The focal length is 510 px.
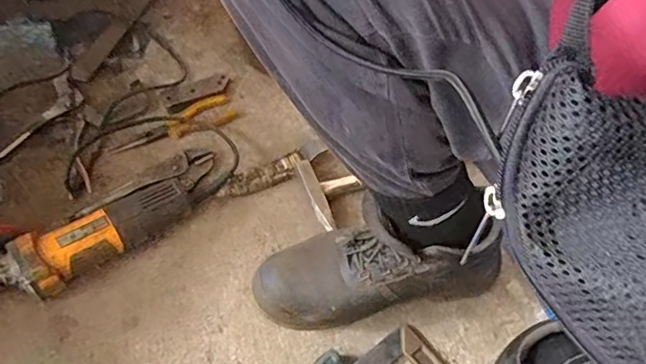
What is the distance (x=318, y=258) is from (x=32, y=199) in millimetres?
430

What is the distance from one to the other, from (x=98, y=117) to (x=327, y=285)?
0.47 m

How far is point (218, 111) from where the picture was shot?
0.81 meters

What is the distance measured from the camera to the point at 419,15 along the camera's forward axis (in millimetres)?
306

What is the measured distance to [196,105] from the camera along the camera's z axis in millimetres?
805

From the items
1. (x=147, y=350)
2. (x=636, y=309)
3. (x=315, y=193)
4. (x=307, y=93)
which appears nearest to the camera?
(x=636, y=309)

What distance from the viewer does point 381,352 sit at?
586 mm

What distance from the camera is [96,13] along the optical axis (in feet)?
3.18

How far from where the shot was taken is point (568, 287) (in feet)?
0.57

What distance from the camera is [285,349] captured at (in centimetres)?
59.4

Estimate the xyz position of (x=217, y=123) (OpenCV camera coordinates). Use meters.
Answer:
(-0.168, -0.092, 0.797)

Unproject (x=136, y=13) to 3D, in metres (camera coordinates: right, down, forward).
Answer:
(-0.371, -0.334, 1.001)

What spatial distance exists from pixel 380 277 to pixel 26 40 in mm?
782

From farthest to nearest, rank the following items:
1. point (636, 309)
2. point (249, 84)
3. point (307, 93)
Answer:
point (249, 84), point (307, 93), point (636, 309)

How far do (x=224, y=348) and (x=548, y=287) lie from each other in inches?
18.94

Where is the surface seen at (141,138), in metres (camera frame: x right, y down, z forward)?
(-0.276, -0.066, 0.765)

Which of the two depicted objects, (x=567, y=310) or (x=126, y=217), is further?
(x=126, y=217)

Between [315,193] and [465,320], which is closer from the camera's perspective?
[465,320]

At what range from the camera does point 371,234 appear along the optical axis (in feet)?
1.84

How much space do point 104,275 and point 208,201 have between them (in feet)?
0.54

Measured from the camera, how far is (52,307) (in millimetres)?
601

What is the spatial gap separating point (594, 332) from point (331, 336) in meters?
0.46
